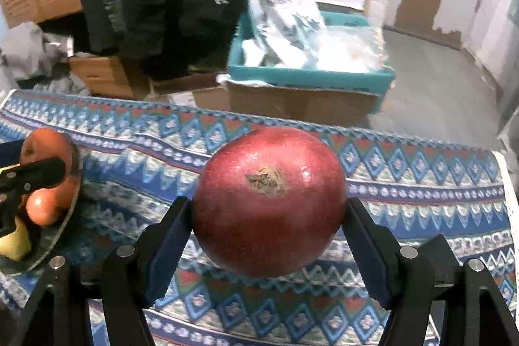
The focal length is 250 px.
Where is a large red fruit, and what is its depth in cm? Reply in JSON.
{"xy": [269, 199], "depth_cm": 9.0}
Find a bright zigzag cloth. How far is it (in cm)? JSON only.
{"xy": [299, 338], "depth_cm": 19.5}
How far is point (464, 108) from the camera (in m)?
0.975
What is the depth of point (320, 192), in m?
0.093
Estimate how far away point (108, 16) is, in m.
0.541
